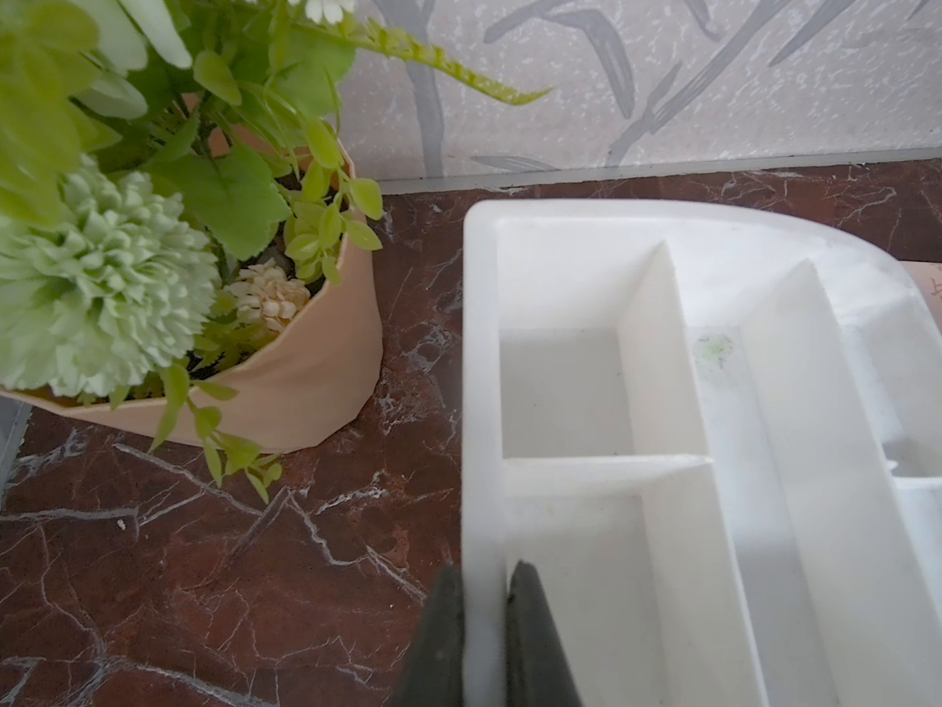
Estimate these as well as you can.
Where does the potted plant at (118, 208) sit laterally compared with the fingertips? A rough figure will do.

0.10 meters left.

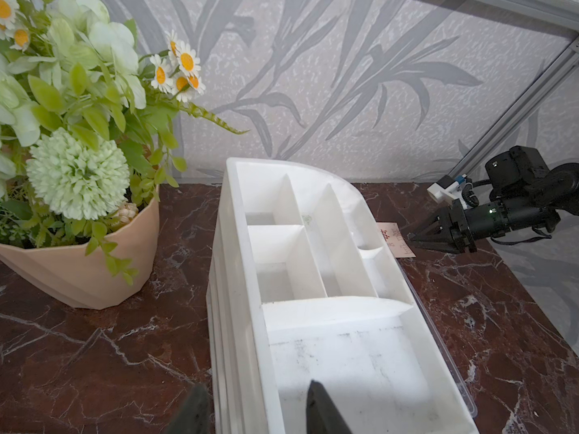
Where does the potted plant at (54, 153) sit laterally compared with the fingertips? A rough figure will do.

0.14 meters left.

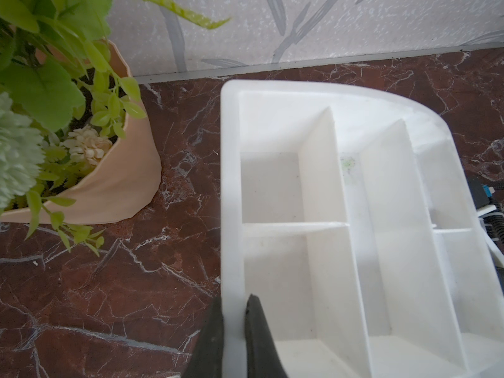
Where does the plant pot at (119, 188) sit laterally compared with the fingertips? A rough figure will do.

0.13 meters left.

